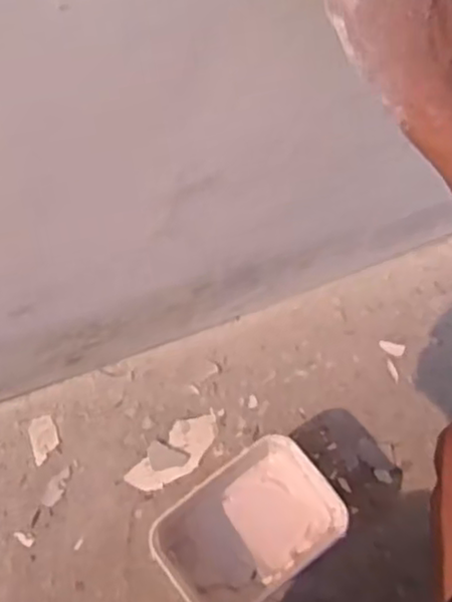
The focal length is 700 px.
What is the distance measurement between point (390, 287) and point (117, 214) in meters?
0.445

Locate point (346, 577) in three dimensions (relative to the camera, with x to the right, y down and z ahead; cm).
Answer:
(14.0, 32.2, 79.2)

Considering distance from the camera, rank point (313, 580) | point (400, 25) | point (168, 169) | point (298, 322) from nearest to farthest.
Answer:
point (400, 25) < point (168, 169) < point (313, 580) < point (298, 322)

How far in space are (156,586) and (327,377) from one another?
0.330m

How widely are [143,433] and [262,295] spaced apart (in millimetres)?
223

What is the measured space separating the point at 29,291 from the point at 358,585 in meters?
0.498

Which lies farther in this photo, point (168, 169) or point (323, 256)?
point (323, 256)

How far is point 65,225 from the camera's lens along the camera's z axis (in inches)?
22.85

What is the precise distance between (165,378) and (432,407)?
332mm

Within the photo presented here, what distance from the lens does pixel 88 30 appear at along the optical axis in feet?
1.402

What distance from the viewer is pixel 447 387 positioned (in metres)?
0.879

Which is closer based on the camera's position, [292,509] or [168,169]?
[168,169]

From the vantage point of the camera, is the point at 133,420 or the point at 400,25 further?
the point at 133,420

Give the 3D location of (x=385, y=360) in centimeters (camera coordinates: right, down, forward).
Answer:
(20.1, 7.7, 89.3)

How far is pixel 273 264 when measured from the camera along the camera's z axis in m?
0.784

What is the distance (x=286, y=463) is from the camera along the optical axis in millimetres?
828

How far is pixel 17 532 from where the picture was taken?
0.795 m

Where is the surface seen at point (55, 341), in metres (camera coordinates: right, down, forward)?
(-0.184, 0.045, 0.752)

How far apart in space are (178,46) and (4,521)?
0.584 m

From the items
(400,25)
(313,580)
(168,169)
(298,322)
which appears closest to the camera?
(400,25)

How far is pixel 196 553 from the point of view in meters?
0.800

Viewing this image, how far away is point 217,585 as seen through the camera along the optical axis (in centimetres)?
78.5

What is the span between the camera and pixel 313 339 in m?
0.898
